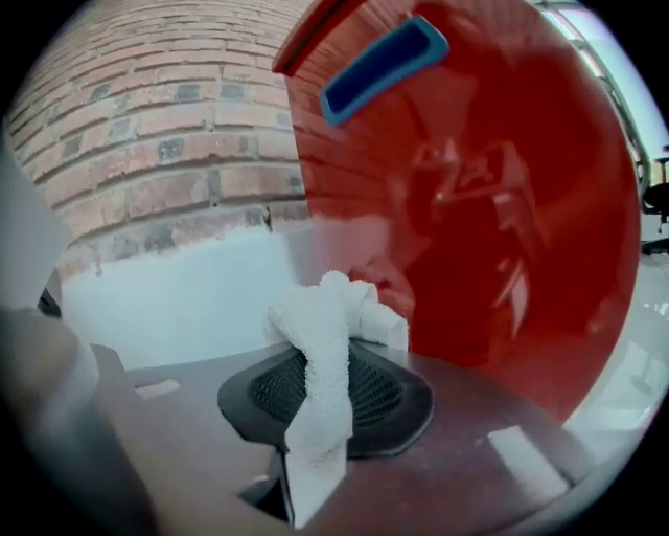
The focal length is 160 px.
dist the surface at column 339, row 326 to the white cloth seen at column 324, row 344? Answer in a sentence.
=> The segment joining the surface at column 339, row 326 and the white cloth seen at column 324, row 344 has a length of 13 millimeters.
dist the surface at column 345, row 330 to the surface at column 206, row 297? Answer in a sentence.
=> The segment joining the surface at column 345, row 330 and the surface at column 206, row 297 has a length of 166 millimeters.
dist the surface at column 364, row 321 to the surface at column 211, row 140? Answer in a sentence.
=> The segment joining the surface at column 364, row 321 and the surface at column 211, row 140 has a length of 289 millimeters.
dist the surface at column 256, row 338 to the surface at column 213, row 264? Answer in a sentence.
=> The segment joining the surface at column 256, row 338 and the surface at column 213, row 264 has a length of 104 millimeters.
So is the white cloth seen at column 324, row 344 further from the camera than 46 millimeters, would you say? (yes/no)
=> yes
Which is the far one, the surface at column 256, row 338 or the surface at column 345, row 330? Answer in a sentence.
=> Between the surface at column 256, row 338 and the surface at column 345, row 330, the more distant from the lens is the surface at column 256, row 338.
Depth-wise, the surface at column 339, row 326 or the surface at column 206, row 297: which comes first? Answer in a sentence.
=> Of the two, the surface at column 339, row 326 and the surface at column 206, row 297, the one nearest the camera is the surface at column 339, row 326.
